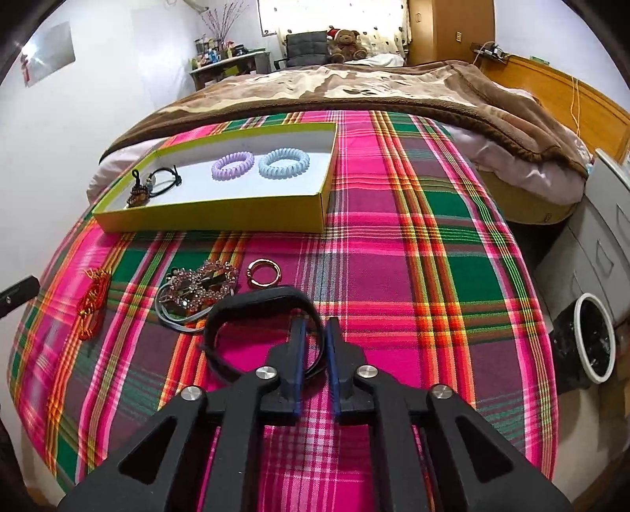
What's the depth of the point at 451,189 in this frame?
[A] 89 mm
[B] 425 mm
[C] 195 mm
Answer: C
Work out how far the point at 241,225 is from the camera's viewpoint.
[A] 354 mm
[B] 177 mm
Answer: B
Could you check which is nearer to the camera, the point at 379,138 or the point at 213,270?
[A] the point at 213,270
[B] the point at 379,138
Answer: A
